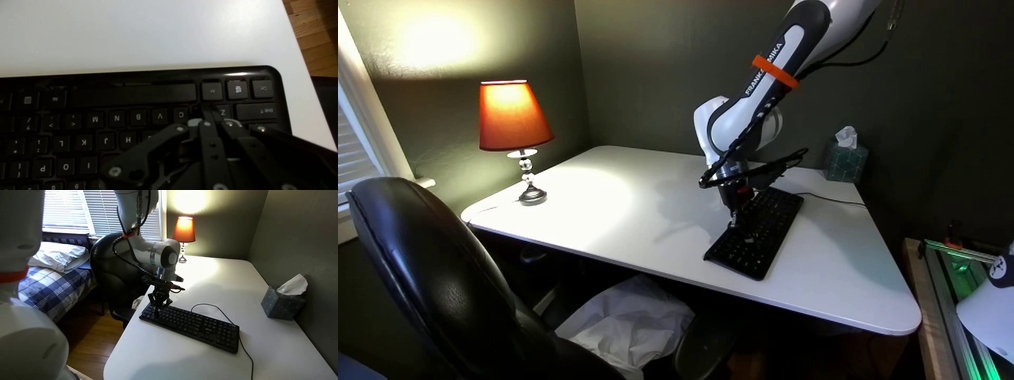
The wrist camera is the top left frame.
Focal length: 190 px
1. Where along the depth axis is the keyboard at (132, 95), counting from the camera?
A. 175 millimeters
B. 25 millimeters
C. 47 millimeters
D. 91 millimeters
A
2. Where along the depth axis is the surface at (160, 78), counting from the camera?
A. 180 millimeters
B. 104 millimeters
A
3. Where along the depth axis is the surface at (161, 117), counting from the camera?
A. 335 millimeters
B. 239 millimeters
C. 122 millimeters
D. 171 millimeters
D
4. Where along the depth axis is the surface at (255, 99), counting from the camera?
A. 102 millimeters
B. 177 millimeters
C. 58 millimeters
B
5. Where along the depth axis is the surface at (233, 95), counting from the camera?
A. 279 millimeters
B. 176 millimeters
B
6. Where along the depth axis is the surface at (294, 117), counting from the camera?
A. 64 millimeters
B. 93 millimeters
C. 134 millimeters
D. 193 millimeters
D
